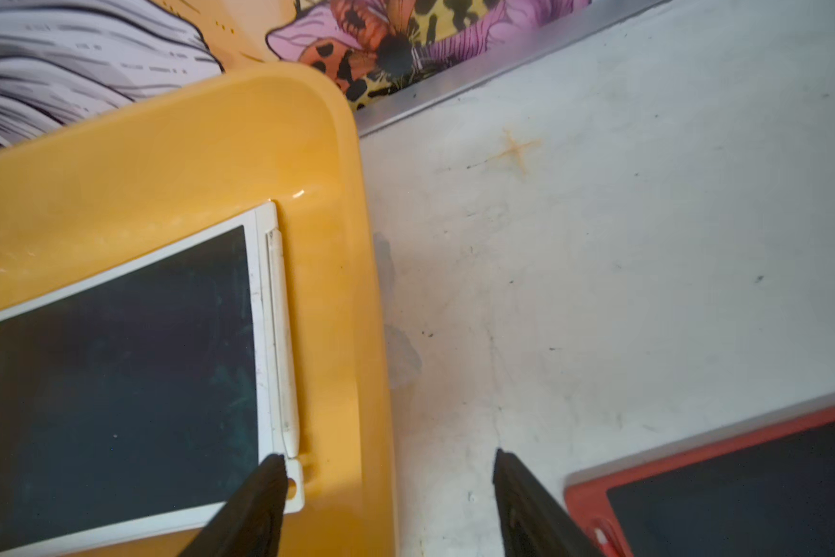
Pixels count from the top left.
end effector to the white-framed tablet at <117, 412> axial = 7.4 cm.
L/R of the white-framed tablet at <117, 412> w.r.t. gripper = Left.
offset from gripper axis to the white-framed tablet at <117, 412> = 16.3 cm left, 6.0 cm down.
